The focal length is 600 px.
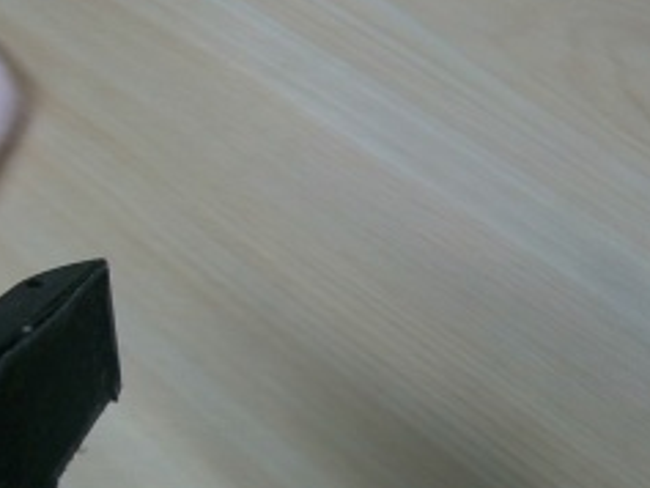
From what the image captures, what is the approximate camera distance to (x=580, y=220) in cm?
14.7

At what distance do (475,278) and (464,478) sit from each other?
4.6 cm

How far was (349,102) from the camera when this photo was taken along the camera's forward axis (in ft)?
0.552

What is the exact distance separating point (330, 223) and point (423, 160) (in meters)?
0.030

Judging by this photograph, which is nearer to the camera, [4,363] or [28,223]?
[4,363]

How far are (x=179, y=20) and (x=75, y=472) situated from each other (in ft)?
0.436

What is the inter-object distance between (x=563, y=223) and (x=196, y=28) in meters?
0.123

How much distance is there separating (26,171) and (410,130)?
11.1cm

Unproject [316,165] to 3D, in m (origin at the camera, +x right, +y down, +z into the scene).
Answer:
(-0.002, -0.021, 0.163)

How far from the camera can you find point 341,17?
0.588 feet

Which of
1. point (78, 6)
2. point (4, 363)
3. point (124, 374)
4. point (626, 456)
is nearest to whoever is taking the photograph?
point (4, 363)

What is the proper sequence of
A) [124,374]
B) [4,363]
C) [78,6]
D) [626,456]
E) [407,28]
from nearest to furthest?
[4,363] < [626,456] < [124,374] < [407,28] < [78,6]

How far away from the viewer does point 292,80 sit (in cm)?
17.3

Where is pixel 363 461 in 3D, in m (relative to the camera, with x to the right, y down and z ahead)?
(0.009, 0.049, 0.135)

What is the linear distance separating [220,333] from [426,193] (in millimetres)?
64

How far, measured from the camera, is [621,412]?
13.1cm

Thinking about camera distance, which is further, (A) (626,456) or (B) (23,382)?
(A) (626,456)

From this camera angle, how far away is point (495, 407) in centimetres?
13.5

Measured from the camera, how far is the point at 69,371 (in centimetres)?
7.5

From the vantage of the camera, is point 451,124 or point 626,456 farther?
point 451,124

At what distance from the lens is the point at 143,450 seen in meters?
0.142

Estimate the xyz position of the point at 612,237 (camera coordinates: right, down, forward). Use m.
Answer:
(0.071, -0.002, 0.144)

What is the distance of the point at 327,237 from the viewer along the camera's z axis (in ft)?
0.508
